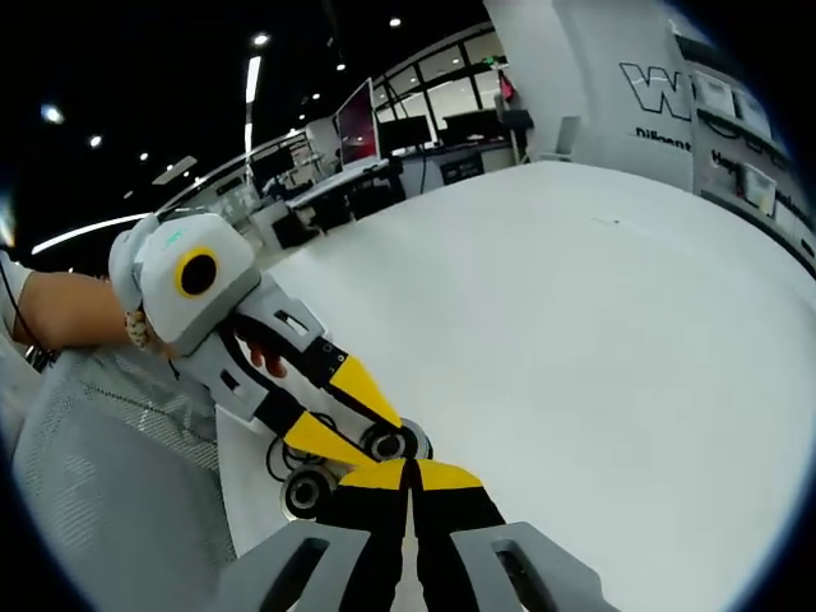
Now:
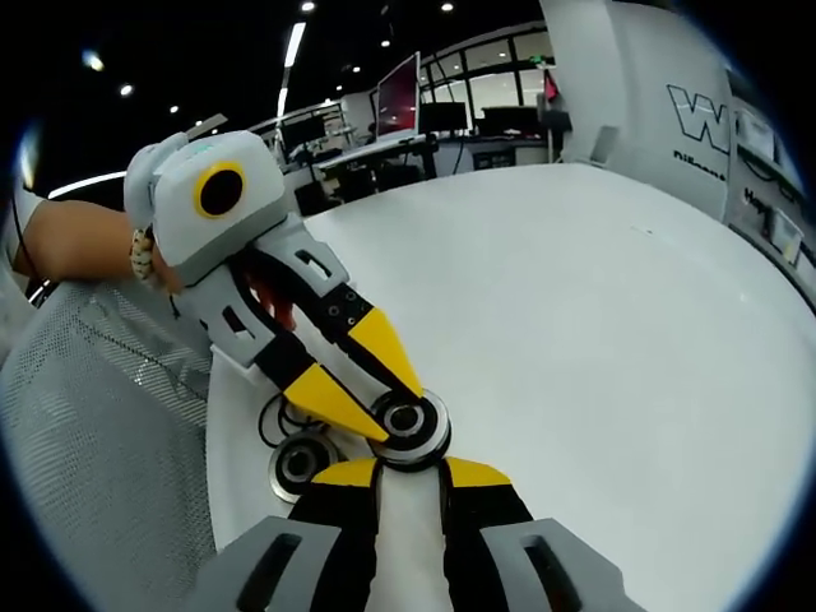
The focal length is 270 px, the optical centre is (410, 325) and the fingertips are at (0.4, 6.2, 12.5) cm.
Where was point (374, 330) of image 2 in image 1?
[351, 376]
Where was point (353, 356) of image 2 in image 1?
[338, 398]
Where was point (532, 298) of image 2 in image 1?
[506, 313]
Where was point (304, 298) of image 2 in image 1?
[288, 352]
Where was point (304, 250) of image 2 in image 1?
[281, 310]
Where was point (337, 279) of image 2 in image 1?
[313, 334]
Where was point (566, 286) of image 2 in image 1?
[539, 295]
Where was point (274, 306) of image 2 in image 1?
[265, 357]
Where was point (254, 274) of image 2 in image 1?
[244, 334]
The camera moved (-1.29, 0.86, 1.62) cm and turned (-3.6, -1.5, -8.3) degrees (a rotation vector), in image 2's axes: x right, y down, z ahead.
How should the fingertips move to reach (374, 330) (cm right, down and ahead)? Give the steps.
In image 1: (351, 376)
Lens distortion: small
With the camera's turn undone = (351, 376) rotated by (3.6, 1.5, 8.3) degrees = (353, 350)
Shift in x = 353 − 374 = -21 px
Pixels from centre = 353 − 410 = -57 px
Depth = (focal length × move right − pixels from centre × move ahead) / shift = (270 × (-1.29) − (-57) × 1.62) / (-21) = (-348.3 − (-92.34)) / (-21) = -255.96 / (-21) = 12.2 cm
Right of the camera = (x − centre x) × depth / focal length = (374 − 410) × 12.2 / 270 = -1.6 cm
Down from the camera = (y − centre y) × depth / focal length = (330 − 325) × 12.2 / 270 = 0.2 cm
From the fingertips = (right, down, depth) − fingertips = (-1.6, 0.2, 12.2) − (0.4, 6.2, 12.5) = (-2.0, -6.0, -0.3) cm
Between the fingers? no
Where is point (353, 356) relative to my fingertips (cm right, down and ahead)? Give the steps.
In image 1: (338, 398)
Lens distortion: too large to triangulate
Depth ≈ 13.7 cm
Right of the camera = (x − centre x) × depth / focal length = (353 − 410) × 13.7 / 270 = -2.9 cm
Down from the camera = (y − centre y) × depth / focal length = (356 − 325) × 13.7 / 270 = 1.6 cm
From the fingertips = (right, down, depth) − fingertips = (-2.9, 1.6, 13.7) − (0.4, 6.2, 12.5) = (-3.3, -4.6, 1.2) cm
Between the fingers? no
